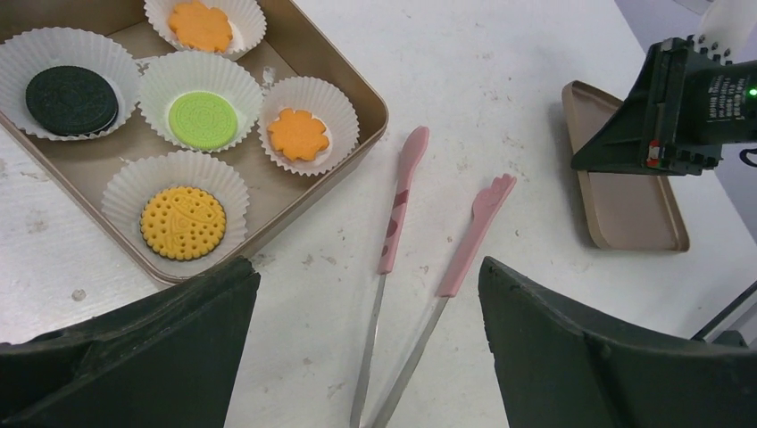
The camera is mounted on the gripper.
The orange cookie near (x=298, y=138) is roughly 37 mm across.
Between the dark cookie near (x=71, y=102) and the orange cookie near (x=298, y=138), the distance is 140 mm.
